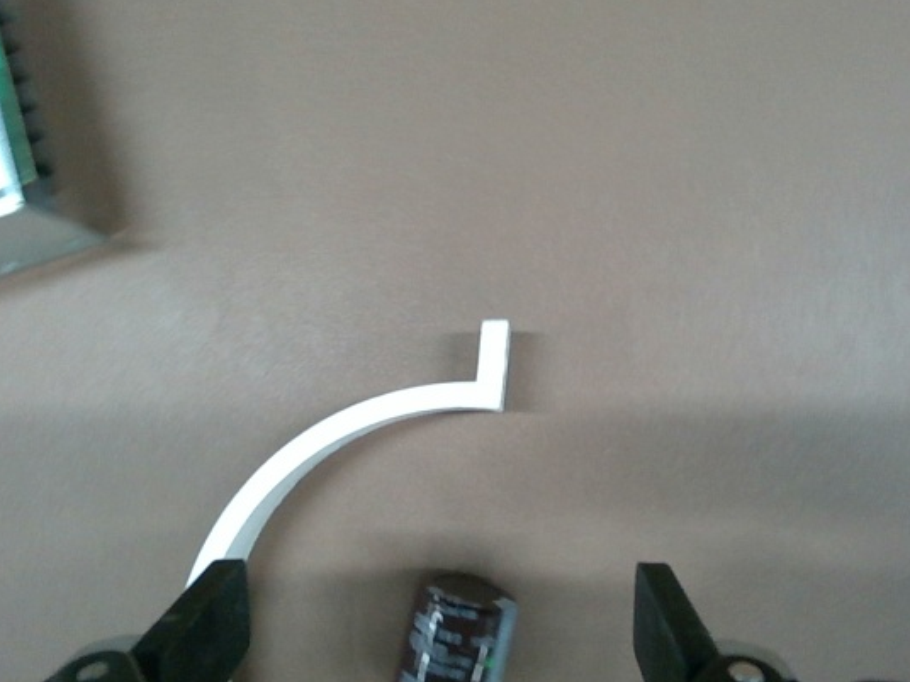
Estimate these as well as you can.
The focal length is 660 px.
By how much, and which way, is the dark brown capacitor off to the side of the gripper? Give it in centimetres. -> 0.1 cm right
How far above or below the gripper's pointing line does the dark brown capacitor sit in the in-hand camera? Give it in centimetres. -> 2.1 cm down
fingertips to the dark brown capacitor, forward component along the gripper's pointing direction only? Give it in centimetres. -> 0.9 cm
